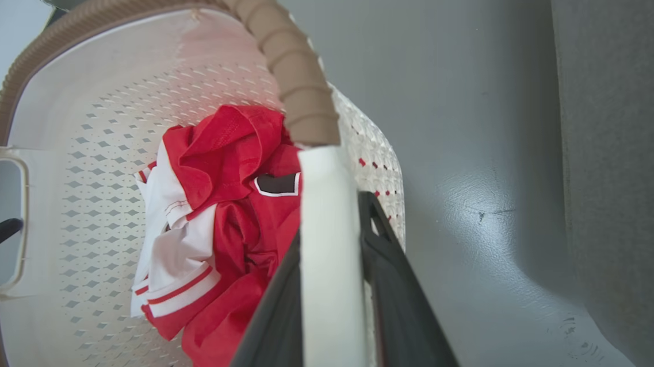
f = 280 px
From the camera, how far is the spot at pixel (255, 168)?
Looks like 20.1 cm.
Report the depth value at the spot at pixel (27, 33).
About 68.2 cm from the camera.
Who's farther from the camera here, the spot at pixel (125, 127) or the spot at pixel (173, 290)?
Probably the spot at pixel (125, 127).
Please give distance of the spot at pixel (27, 33) from the spot at pixel (173, 290).
My estimate is 95.2 cm.
